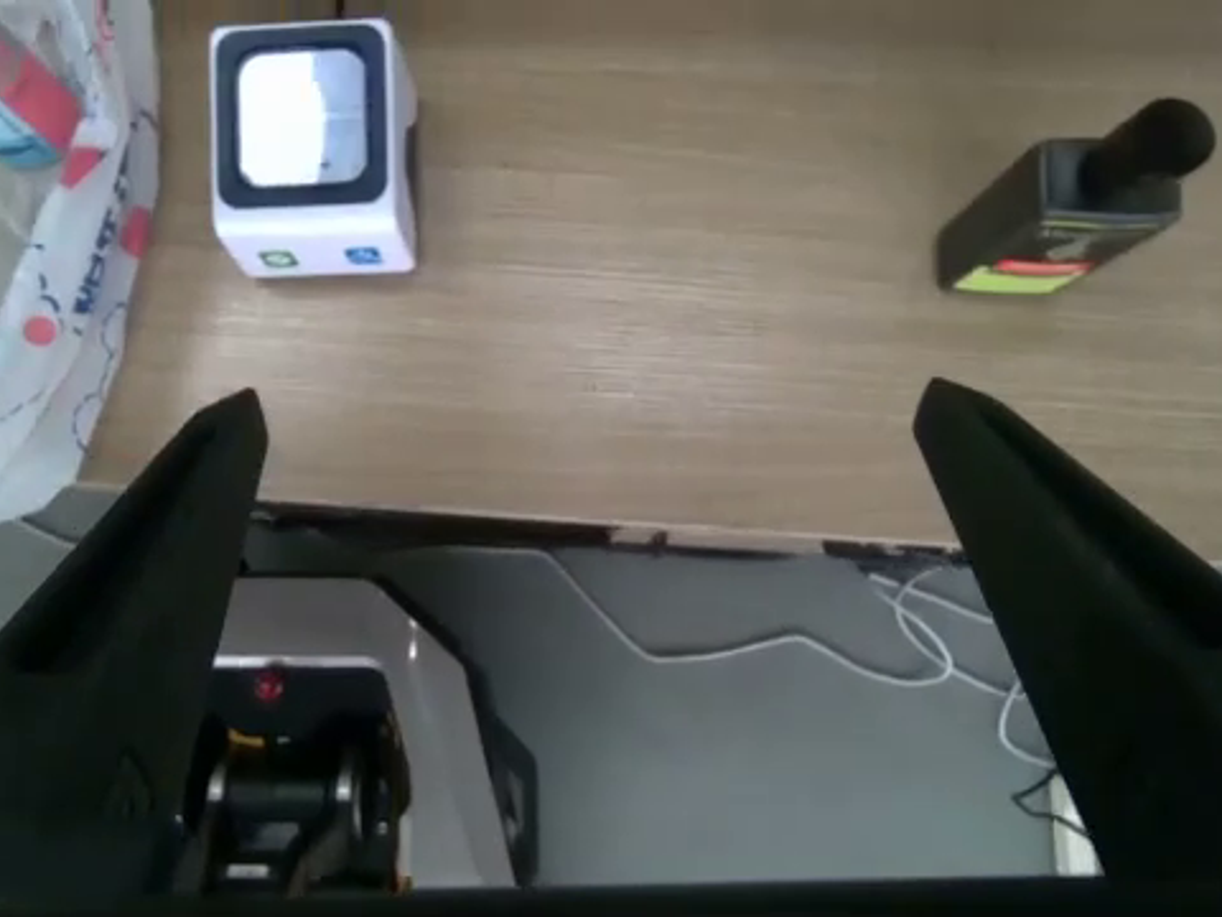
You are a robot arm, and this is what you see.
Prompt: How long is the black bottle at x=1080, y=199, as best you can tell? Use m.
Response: About 0.133 m.

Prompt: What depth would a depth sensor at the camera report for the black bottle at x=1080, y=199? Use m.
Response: About 0.349 m.

